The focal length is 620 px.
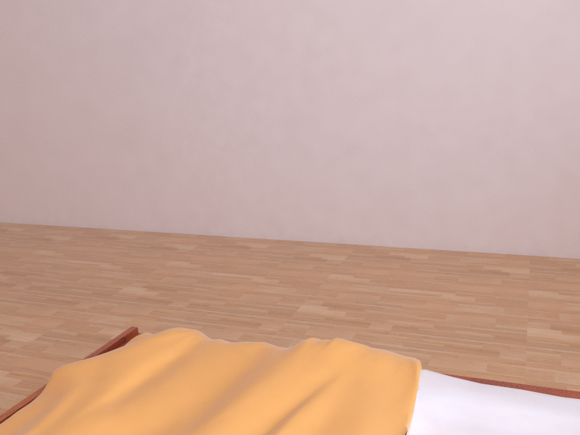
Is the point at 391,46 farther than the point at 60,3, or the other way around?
the point at 60,3

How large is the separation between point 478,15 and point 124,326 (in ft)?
6.38

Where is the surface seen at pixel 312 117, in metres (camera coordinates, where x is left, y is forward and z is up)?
(-0.11, 3.05, 0.49)

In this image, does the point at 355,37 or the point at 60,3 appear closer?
the point at 355,37

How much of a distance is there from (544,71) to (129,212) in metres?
2.31

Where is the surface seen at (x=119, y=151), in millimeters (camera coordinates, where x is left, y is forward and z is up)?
(971, 3513, 373)

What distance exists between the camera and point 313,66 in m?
2.98

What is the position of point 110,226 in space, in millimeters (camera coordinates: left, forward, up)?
(1064, 3666, -56)

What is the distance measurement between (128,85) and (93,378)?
2.47 m

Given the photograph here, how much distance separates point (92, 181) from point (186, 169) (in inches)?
25.6

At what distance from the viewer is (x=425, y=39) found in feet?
9.08

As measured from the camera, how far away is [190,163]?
3364mm

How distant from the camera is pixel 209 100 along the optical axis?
323 centimetres

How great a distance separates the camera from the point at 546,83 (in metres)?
2.63

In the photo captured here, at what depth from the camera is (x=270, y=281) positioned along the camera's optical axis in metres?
2.66

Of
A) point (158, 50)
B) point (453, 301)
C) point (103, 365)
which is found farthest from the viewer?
point (158, 50)

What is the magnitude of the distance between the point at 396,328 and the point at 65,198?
7.91 feet

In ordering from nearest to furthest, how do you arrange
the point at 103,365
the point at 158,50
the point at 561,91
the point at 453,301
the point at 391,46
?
the point at 103,365, the point at 453,301, the point at 561,91, the point at 391,46, the point at 158,50

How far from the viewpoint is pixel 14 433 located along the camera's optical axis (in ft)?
3.44

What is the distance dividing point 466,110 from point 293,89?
2.74 feet

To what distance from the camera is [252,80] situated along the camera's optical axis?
311 cm

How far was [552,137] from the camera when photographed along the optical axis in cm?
267
